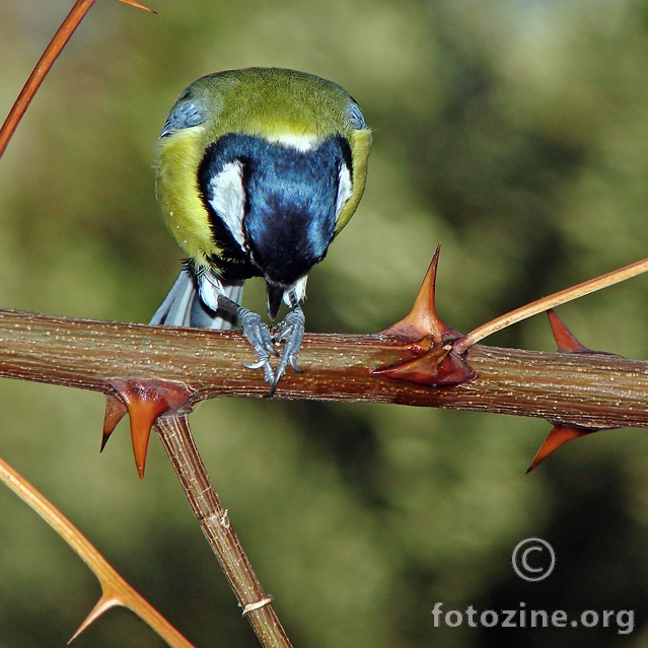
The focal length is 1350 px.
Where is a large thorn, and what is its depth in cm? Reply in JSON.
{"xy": [145, 410], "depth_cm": 34.4}
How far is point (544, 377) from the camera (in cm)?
36.3
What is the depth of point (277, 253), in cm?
49.9
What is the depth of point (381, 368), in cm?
35.4
